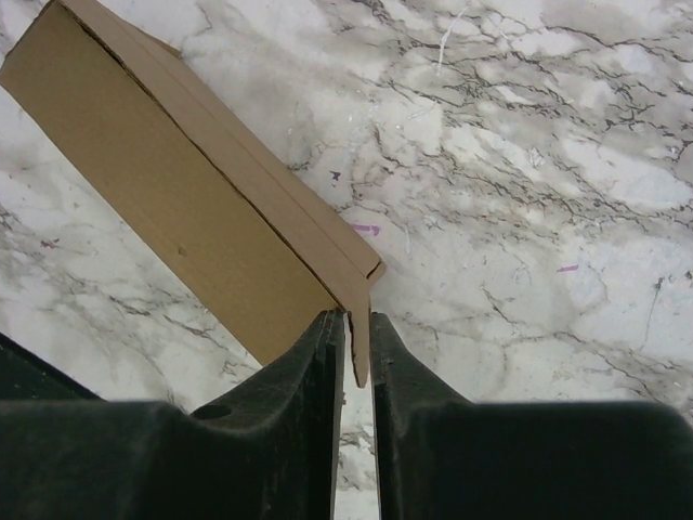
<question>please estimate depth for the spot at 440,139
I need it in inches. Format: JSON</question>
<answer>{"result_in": 10.5}</answer>
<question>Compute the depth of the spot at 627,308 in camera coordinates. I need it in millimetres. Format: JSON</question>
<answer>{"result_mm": 256}</answer>
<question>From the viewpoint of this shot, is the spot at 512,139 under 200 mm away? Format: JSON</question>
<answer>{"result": false}</answer>
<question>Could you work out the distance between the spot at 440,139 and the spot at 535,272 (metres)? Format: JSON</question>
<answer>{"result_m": 0.094}</answer>
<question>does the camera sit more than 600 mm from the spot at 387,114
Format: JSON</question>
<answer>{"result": false}</answer>
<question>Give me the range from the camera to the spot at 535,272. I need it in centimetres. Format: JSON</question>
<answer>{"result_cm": 26.4}</answer>
